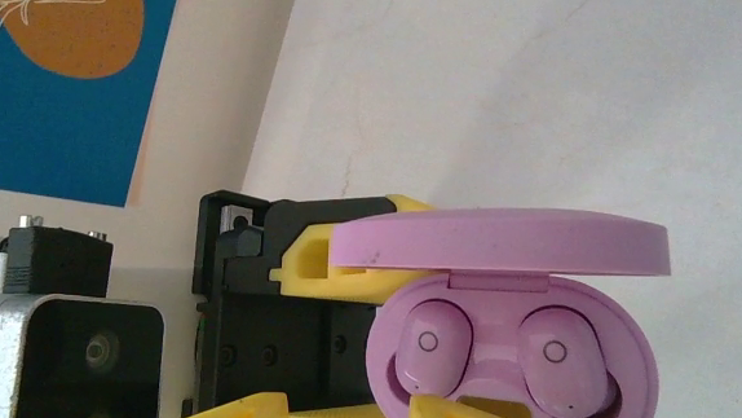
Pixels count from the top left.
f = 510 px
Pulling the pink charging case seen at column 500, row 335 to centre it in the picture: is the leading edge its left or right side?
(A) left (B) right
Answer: (A) left
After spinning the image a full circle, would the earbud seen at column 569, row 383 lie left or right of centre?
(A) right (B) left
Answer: (A) right
